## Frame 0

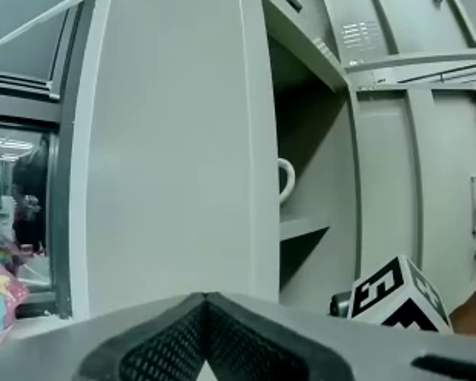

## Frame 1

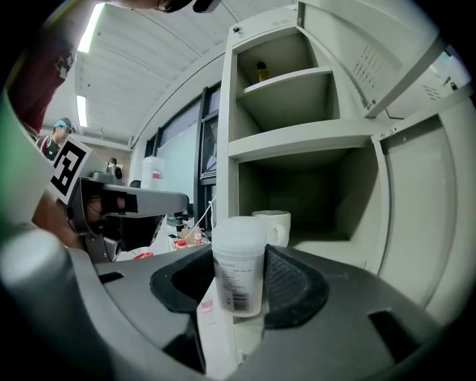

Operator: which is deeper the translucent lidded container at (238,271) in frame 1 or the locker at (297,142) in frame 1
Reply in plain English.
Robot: Of the translucent lidded container at (238,271) in frame 1 and the locker at (297,142) in frame 1, the more remote from the camera is the locker.
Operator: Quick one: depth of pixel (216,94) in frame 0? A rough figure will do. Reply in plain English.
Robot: The distance from the camera to pixel (216,94) in frame 0 is 16 cm.
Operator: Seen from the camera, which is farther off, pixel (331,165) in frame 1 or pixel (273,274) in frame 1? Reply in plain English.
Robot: Comparing pixel (273,274) in frame 1 and pixel (331,165) in frame 1, the more distant object is pixel (331,165) in frame 1.
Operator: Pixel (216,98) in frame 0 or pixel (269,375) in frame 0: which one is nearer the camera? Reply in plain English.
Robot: Between pixel (216,98) in frame 0 and pixel (269,375) in frame 0, the one that comes first in depth is pixel (269,375) in frame 0.
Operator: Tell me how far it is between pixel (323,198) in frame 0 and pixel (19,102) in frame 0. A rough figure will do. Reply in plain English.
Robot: Pixel (323,198) in frame 0 and pixel (19,102) in frame 0 are 87 cm apart.
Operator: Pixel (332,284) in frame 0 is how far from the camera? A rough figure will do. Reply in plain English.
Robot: Seen from the camera, pixel (332,284) in frame 0 lies at a depth of 38 cm.
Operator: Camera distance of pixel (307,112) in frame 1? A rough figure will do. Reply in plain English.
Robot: The depth of pixel (307,112) in frame 1 is 34 cm.
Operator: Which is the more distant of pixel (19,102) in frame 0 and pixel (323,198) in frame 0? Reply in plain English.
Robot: Looking at pixel (19,102) in frame 0 and pixel (323,198) in frame 0, the one further back is pixel (19,102) in frame 0.
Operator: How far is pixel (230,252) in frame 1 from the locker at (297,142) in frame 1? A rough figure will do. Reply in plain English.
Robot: The distance separating pixel (230,252) in frame 1 and the locker at (297,142) in frame 1 is roughly 17 cm.
